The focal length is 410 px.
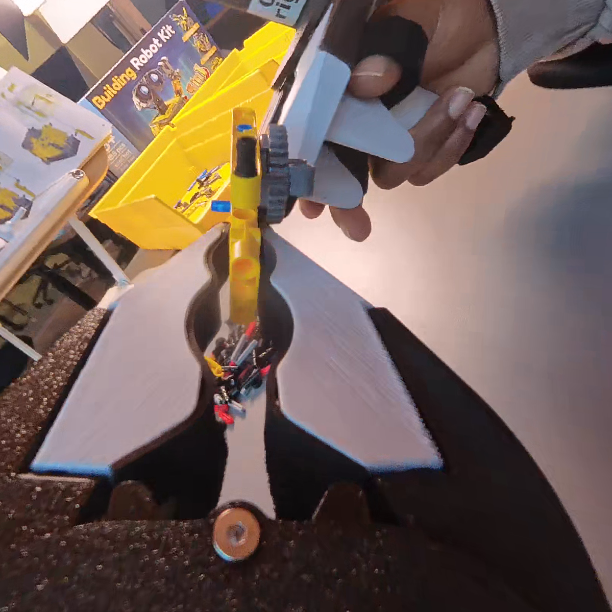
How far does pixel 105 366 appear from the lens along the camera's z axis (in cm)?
7.7

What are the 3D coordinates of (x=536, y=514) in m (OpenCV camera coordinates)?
(0.031, 0.029, 0.067)

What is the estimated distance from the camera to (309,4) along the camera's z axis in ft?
0.725

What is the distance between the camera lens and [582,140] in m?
0.264

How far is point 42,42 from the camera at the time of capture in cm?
58.6

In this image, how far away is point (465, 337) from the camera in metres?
0.230

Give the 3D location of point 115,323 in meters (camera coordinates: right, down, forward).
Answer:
(-0.044, 0.003, 0.087)

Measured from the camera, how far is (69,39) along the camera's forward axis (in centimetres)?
59.2

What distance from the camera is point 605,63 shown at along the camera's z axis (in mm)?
273

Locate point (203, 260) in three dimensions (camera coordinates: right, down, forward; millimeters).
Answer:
(-30, -13, 110)

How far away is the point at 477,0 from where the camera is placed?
8.11 inches

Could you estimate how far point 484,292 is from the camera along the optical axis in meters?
0.240
